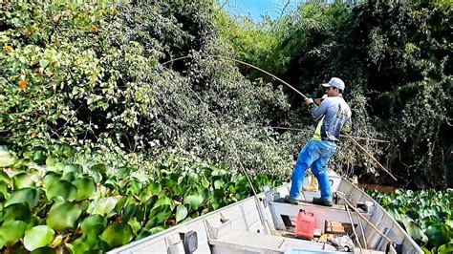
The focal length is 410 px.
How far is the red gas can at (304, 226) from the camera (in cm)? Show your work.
Edges: (304, 210), (304, 239)
Real size: about 23.6 cm
Size in the image = 239 - 210 = 29 px
Depth = focal length * real size / size in the image = 410 * 23.6 / 29 = 333.7 cm
